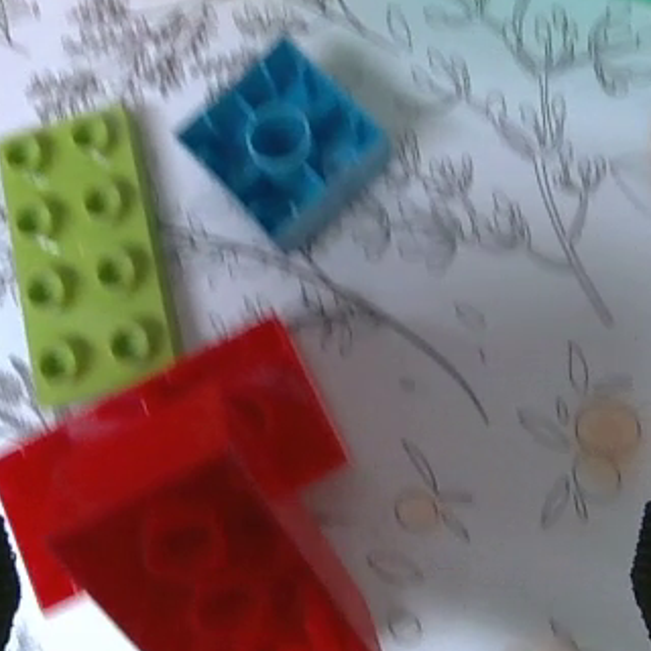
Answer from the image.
Query: Which side of the frame, right or left, is free of the red lego near (198, 538)?
Result: right
Query: Which has less clearance from the photo's bottom edge, the small blue lego near (285, 137) or the red lego near (198, 538)?
Result: the red lego
Query: If the robot was trying to centre the red lego near (198, 538), did its aim overshoot to the right?
Result: yes
